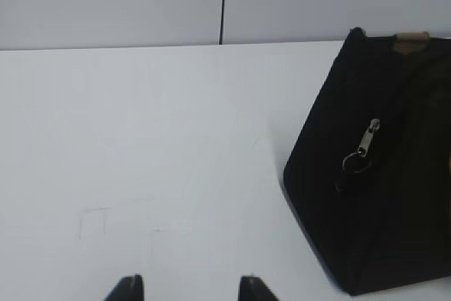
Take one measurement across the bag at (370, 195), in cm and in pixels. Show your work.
True span ≈ 20.3 cm
Edges: (370, 38), (370, 291)
Apparent span = 291 − 38 = 253 px
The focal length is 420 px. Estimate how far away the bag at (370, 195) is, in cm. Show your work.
Depth = focal length × true span / apparent span = 420 × 20.3 / 253 = 33.7 cm
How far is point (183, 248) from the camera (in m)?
0.41
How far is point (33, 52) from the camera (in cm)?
70.5
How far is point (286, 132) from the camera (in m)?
0.53
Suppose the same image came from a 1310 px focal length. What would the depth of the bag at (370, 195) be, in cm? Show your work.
Depth = focal length × true span / apparent span = 1310 × 20.3 / 253 = 105.1 cm
